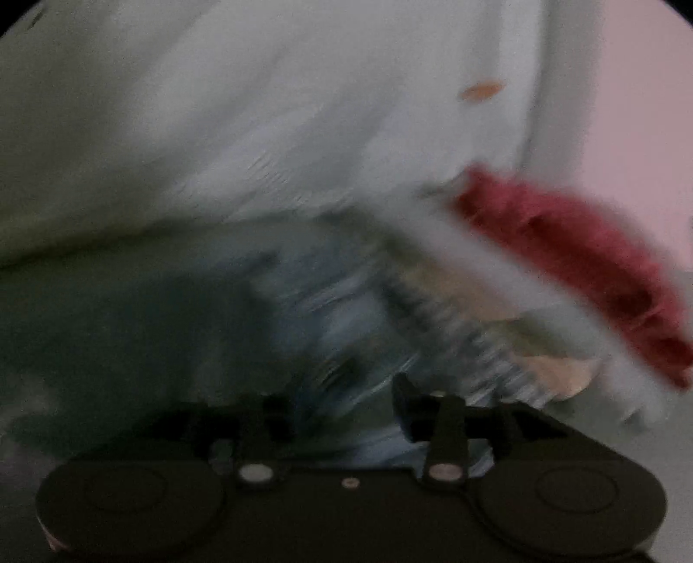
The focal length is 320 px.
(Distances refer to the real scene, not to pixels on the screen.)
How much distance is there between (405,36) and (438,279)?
0.280 metres

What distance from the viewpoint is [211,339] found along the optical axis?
212 mm

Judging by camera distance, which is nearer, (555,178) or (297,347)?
(297,347)

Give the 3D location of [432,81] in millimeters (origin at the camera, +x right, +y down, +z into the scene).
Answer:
(96, -268, 327)

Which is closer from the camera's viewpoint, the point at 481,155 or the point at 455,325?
the point at 455,325

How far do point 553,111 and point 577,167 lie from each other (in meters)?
0.100

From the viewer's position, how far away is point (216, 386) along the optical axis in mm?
182

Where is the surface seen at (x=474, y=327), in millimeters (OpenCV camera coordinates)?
(93, 24, 238)

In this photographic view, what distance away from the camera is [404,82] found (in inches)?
12.54

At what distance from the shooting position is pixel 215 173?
30.6cm

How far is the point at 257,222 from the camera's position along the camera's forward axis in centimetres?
36.1

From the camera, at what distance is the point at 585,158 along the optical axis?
0.353 metres

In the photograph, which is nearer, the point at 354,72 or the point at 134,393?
the point at 134,393

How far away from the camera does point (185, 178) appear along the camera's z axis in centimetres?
29.3

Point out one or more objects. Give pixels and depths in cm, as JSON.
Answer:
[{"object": "red garment", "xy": [576, 260], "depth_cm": 20.9}, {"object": "jeans", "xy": [329, 312], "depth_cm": 25.9}]

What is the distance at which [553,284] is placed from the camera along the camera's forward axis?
218 millimetres

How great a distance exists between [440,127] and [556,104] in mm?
212

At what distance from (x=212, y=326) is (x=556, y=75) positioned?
1.871 ft
